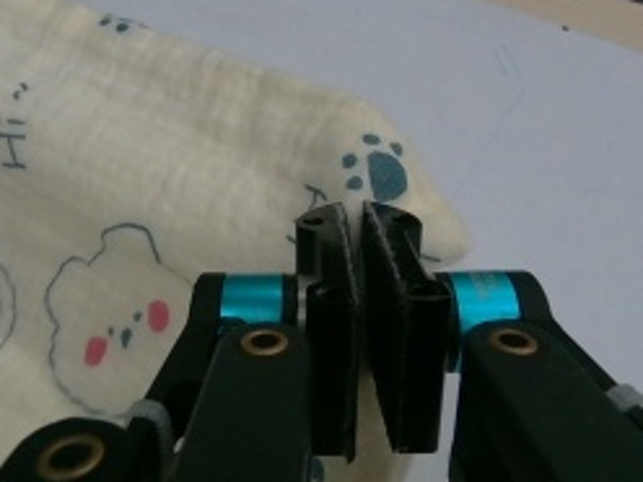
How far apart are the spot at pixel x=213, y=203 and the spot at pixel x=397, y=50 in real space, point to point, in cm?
That's roughly 15.5 cm.
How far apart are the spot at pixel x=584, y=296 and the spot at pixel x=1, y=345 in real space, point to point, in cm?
That's roughly 16.8 cm.
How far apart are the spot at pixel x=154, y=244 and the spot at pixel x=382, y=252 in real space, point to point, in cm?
That's roughly 5.8 cm.
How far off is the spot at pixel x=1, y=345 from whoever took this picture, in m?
The depth is 0.152 m.
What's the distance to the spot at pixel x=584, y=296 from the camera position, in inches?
Approximately 6.7 in.
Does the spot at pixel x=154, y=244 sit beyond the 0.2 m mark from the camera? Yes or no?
No.
